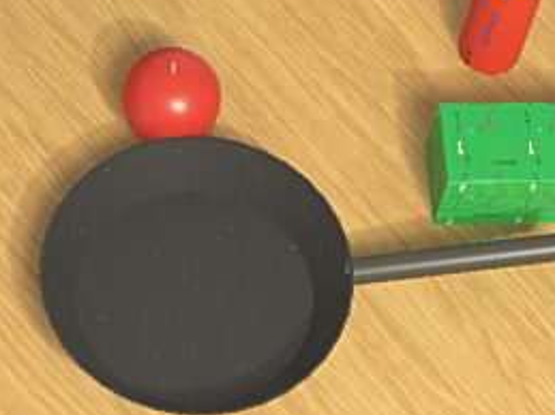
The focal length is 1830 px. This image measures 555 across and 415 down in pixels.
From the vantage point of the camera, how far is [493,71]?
1546mm

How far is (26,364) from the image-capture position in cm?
138.9

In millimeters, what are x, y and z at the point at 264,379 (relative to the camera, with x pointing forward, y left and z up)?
(1397, 10, -132)

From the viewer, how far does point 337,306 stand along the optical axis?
139.9 cm

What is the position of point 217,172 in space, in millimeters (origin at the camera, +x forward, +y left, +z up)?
(1463, 48, 28)

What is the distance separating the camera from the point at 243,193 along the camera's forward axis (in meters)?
1.468

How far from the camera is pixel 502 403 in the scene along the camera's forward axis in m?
1.410

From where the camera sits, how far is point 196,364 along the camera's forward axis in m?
1.398

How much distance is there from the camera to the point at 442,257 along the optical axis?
1402 mm

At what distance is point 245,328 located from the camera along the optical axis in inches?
55.77

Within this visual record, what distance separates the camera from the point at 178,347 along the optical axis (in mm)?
1403
